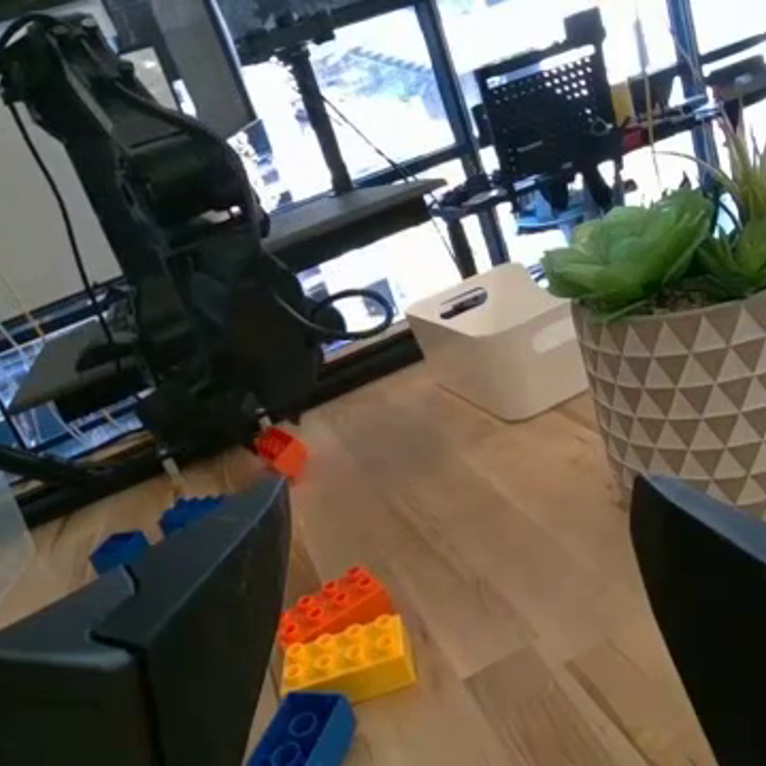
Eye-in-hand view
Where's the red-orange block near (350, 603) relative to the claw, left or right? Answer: Left
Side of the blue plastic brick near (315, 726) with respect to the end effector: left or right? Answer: Left
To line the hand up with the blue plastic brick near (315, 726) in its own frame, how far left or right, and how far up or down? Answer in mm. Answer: Left 49 mm, down 194 mm
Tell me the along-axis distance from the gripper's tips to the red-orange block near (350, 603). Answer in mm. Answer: 220 mm
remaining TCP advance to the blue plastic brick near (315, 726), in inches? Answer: 5.4 in
